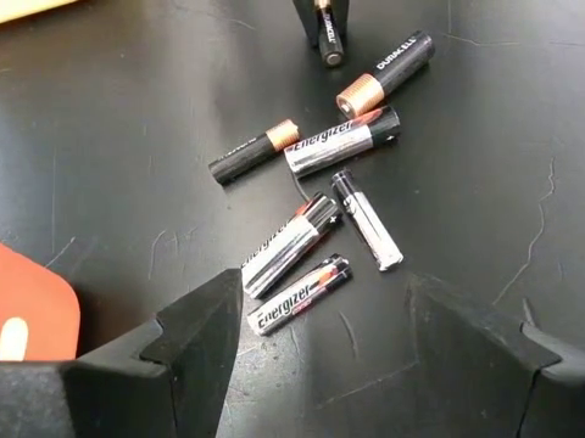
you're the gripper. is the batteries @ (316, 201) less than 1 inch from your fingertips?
no
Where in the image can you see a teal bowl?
not in frame
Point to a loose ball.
not in frame
